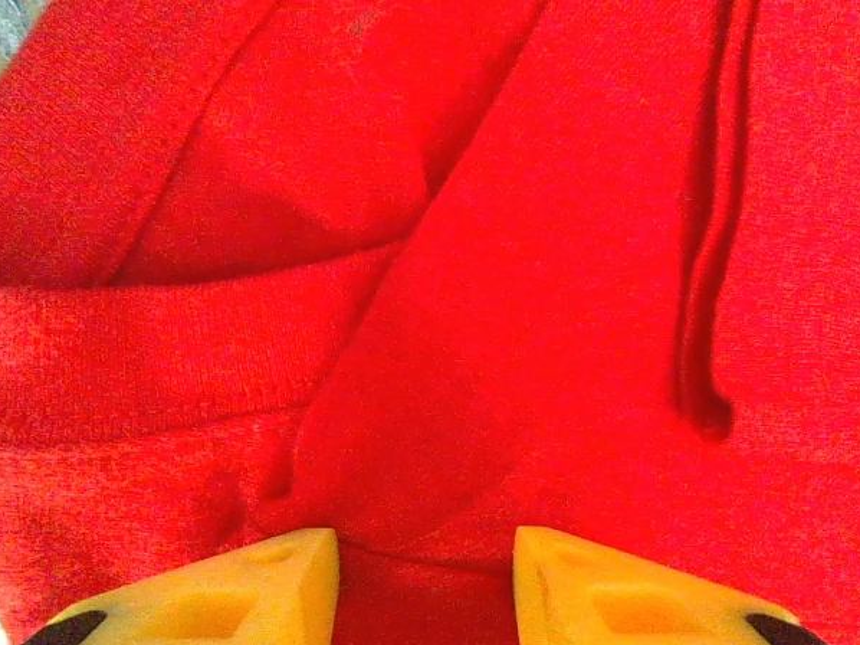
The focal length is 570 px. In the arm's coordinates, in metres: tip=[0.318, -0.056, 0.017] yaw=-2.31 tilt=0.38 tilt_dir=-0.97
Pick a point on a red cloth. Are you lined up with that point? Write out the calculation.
Red cloth: pixel (423, 280)
Spot straight below the gripper: (423, 558)
Error right in the picture: about -0.001 m
Error up in the picture: about 0.045 m
Picture right, in the arm's axes = (cos(yaw), sin(yaw)) = (cos(-2.31), sin(-2.31)) = (-0.674, -0.739)
Picture up, in the arm's axes = (-sin(yaw), cos(yaw)) = (0.739, -0.674)
Move = error right * picture right + error up * picture up = -0.001 * (-0.674, -0.739) + 0.045 * (0.739, -0.674) = (0.034, -0.030) m
Goal = tip + move = (0.318, -0.056) + (0.034, -0.030) = (0.352, -0.086) m
Distance to move = sqrt(0.034^2 + (-0.030)^2) = 0.045 m
Lined up (within 0.02 m)? 0.045 >= 0.02, so no
